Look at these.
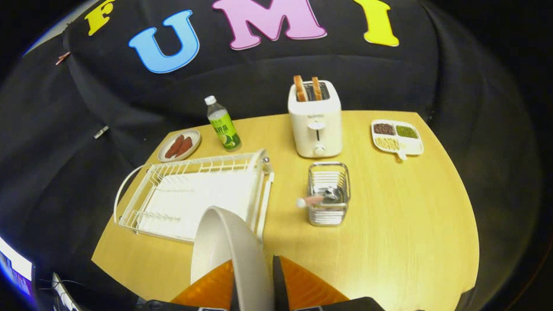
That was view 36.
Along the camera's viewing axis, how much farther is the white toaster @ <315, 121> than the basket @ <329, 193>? Close to 8.8 cm.
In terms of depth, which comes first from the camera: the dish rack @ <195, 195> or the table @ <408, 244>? The table, by the look of it.
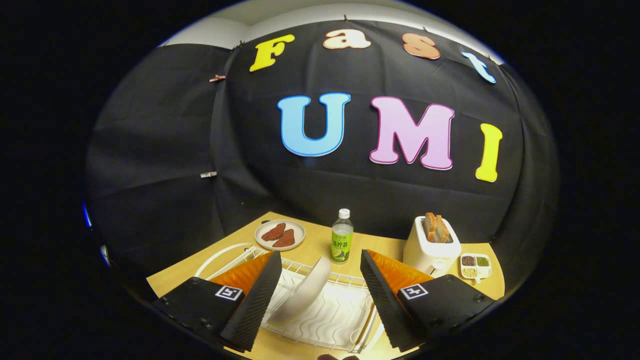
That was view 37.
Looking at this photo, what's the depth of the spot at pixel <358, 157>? 62.3 cm or so.
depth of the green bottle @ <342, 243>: Estimated at 43.6 cm.
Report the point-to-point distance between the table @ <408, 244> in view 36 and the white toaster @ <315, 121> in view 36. Best guess: 36.0 cm.
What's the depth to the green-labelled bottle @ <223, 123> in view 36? The green-labelled bottle @ <223, 123> in view 36 sits about 54.9 cm away.
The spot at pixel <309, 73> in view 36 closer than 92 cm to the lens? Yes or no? Yes.
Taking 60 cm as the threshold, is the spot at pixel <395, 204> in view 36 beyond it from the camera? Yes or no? No.
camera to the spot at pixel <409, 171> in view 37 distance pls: It's 57.7 cm away.
